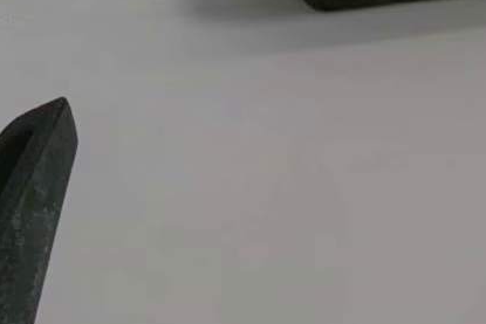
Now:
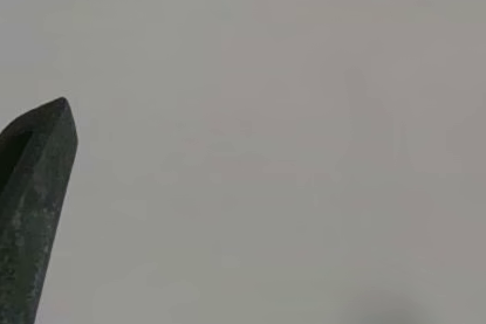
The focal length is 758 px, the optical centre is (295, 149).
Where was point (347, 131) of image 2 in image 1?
[365, 314]
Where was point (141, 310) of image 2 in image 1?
out of view
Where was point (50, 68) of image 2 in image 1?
[100, 256]
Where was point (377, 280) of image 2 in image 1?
out of view
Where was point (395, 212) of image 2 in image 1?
out of view
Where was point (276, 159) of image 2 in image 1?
out of view
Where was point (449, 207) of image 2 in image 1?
out of view
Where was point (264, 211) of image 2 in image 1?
out of view
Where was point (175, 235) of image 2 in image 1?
out of view
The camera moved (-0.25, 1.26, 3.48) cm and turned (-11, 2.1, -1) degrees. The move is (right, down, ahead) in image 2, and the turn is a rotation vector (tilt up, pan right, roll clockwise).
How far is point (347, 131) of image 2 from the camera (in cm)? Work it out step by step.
Match in image 1: (365, 314)
Lens distortion: small
Without the rotation = (365, 314) rotated by (11, -2.1, 1) degrees = (334, 167)
Shift in y = 167 - 131 = 36 px
Pixels from centre = 167 - 149 = 18 px
Depth = (focal length × move down - pixels from centre × move ahead) / shift = (758 × 1.26 - 18 × 3.48) / 36 = (955.08 - 62.64) / 36 = 892.44 / 36 = 24.8 cm
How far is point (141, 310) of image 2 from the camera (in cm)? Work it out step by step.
Match in image 1: out of view, so can't triangulate
Depth ≈ 20.6 cm
